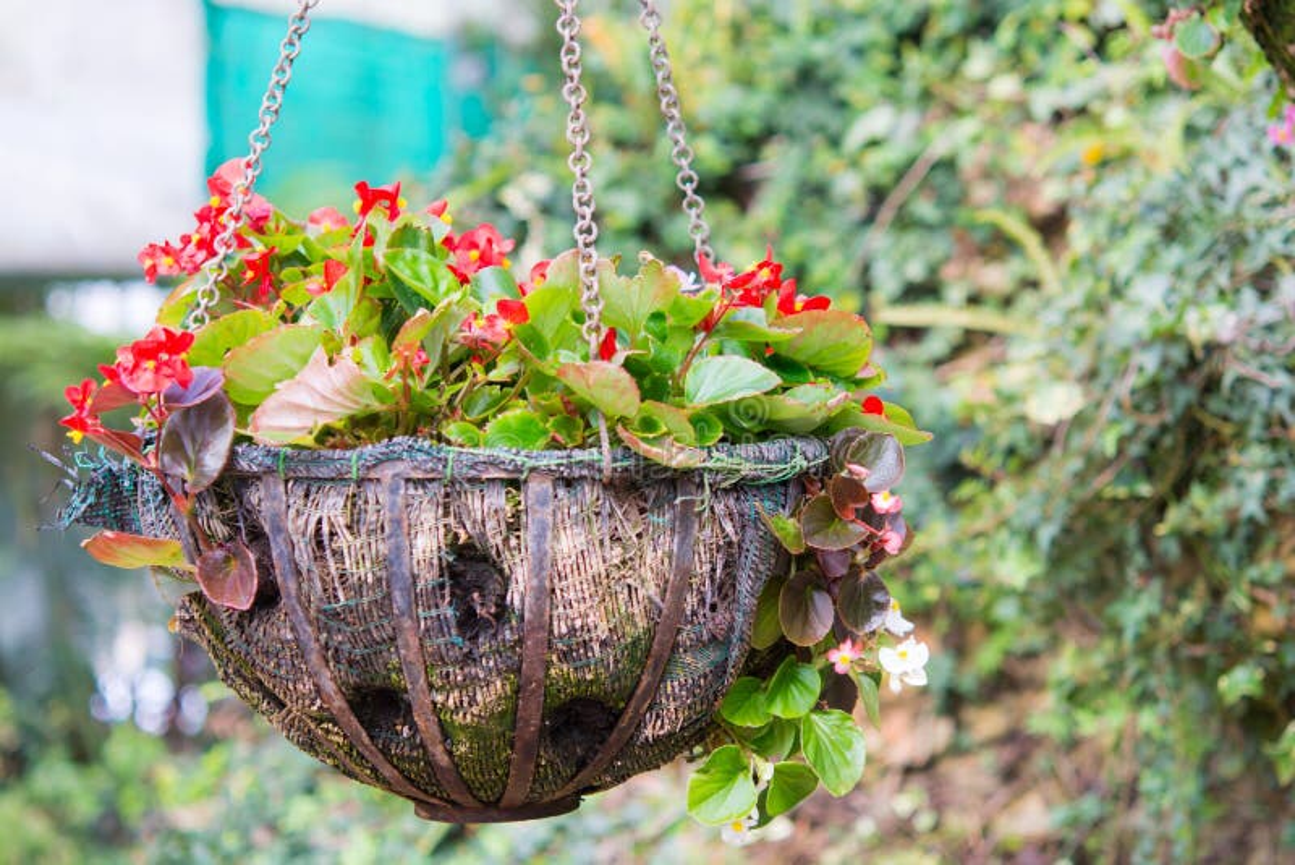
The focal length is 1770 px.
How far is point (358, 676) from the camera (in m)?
0.94
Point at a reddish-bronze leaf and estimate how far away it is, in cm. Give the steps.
Position in the image: (135, 551)
Edge pixels: (81, 545), (191, 566)
Apparent size = sqrt((191 - 81)**2 + (566 - 545)**2) = 112 px
True size ~ 5.9 cm
Depth = focal length * true size / apparent size = 1770 * 5.9 / 112 = 93.2 cm
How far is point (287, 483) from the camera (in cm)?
91.2
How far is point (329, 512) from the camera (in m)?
0.90
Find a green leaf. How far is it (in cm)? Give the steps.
Position in the image: (313, 400)
Edge pixels: (248, 431), (366, 376)
Apparent size = sqrt((366 - 248)**2 + (431 - 376)**2) = 130 px
True size ~ 6.7 cm
Depth = focal length * true size / apparent size = 1770 * 6.7 / 130 = 91.2 cm
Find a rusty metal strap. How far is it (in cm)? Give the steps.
Position in the image: (531, 642)
Edge pixels: (515, 807), (541, 473)
Apparent size = sqrt((541 - 515)**2 + (807 - 473)**2) = 335 px
True size ~ 17.1 cm
Depth = focal length * true size / apparent size = 1770 * 17.1 / 335 = 90.3 cm
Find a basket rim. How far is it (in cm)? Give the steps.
Position in the image: (523, 460)
Edge pixels: (227, 465), (824, 460)
Apparent size = sqrt((824 - 227)**2 + (465 - 460)**2) = 597 px
True size ~ 30.3 cm
Depth = focal length * true size / apparent size = 1770 * 30.3 / 597 = 89.8 cm
